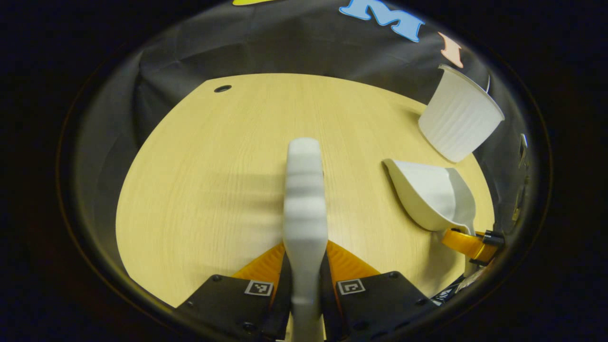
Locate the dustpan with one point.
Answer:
(432,195)

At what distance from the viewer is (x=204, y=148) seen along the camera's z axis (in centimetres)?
21.0

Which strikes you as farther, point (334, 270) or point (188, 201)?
point (188, 201)

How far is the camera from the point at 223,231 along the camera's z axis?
5.88 inches

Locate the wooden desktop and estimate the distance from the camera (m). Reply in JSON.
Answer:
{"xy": [204, 180], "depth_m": 0.182}

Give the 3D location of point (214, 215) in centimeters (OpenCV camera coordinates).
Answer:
(-10.9, 5.9, 15.8)

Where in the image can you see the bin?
(459,117)

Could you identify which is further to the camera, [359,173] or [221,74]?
[221,74]

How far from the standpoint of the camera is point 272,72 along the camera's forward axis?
431mm

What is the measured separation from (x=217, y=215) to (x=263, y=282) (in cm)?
12.5

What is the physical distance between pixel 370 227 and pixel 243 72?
25.18 inches

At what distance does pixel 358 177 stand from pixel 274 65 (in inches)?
20.43

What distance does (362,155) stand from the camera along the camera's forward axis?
0.232 meters

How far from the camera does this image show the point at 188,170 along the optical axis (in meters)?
0.186

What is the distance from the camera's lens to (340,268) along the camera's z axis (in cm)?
9.0

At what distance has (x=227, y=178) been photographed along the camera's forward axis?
0.614 feet

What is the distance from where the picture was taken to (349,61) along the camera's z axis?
389mm

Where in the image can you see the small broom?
(305,199)

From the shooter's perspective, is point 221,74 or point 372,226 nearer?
point 372,226

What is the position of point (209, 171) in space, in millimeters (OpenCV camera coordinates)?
(-135, -3, 189)

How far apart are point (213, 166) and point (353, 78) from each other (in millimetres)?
582
